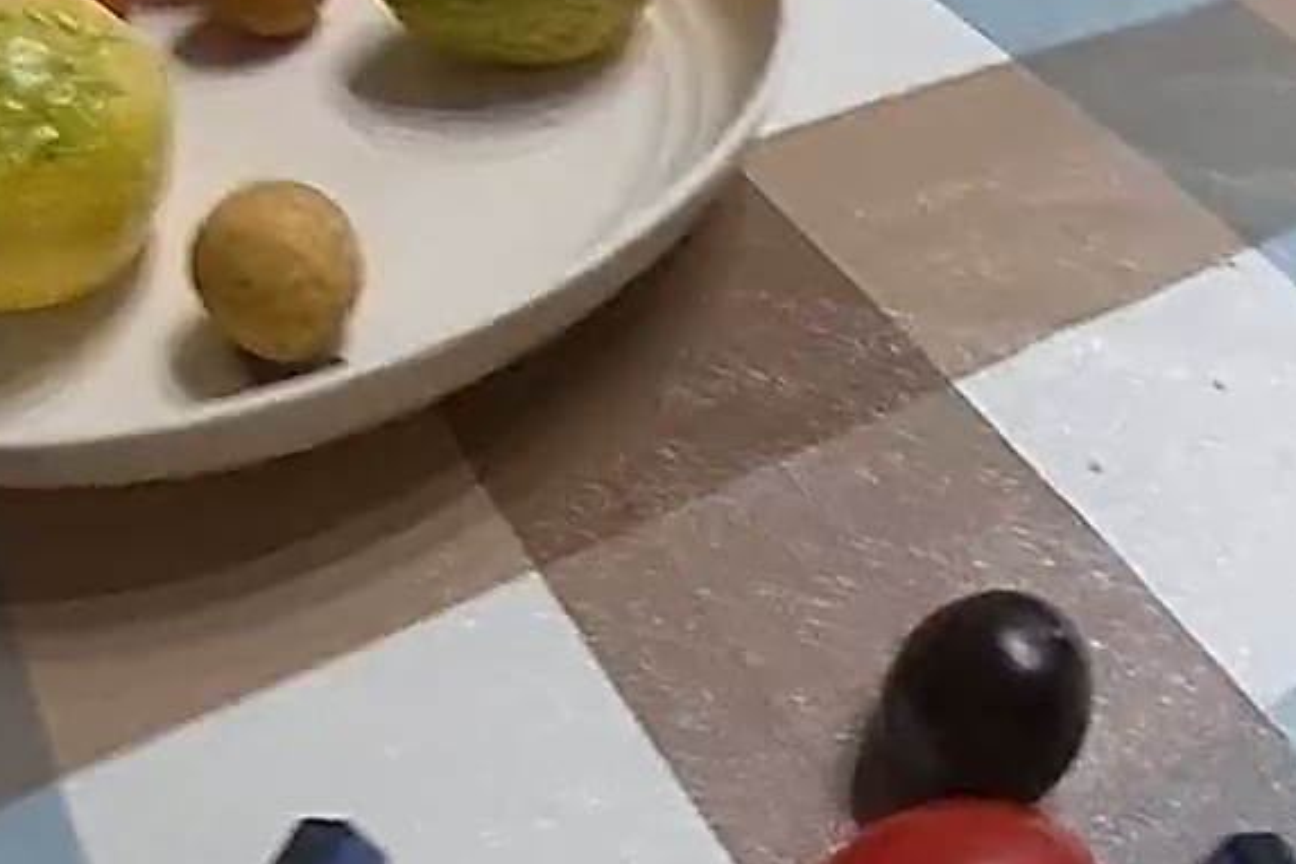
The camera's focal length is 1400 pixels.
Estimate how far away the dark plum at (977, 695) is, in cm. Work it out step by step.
Real size ≈ 2.6 cm
Edges: (883, 693), (1091, 698)
Size in pixels = √((1091 - 883)² + (698 - 693)²) = 208 px
Distance from the camera = focal length · real size / size in pixels = 1400 · 2.6 / 208 = 17.5 cm
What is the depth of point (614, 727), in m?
0.18
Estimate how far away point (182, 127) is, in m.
0.26
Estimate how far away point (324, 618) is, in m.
0.19
